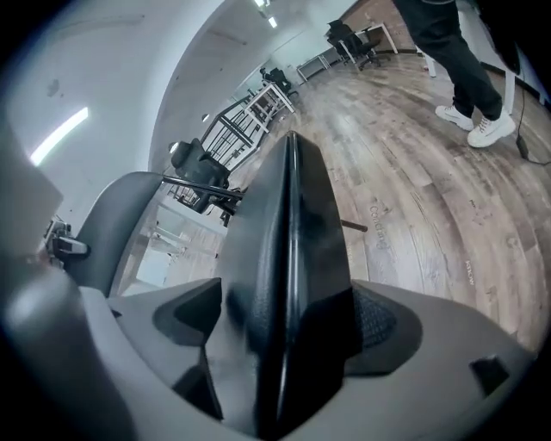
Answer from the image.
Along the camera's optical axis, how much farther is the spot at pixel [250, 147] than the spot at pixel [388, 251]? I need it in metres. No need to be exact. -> 2.17 m
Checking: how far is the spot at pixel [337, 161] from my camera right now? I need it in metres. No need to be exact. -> 0.82 m
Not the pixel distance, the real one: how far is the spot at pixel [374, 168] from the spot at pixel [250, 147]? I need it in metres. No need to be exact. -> 2.57 m
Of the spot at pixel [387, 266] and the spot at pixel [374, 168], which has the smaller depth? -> the spot at pixel [387, 266]
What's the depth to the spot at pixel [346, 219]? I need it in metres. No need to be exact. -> 0.60 m
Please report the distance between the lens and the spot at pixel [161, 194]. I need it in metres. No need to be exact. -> 0.51 m
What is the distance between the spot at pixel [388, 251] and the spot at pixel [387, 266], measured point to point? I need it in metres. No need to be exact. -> 0.06 m
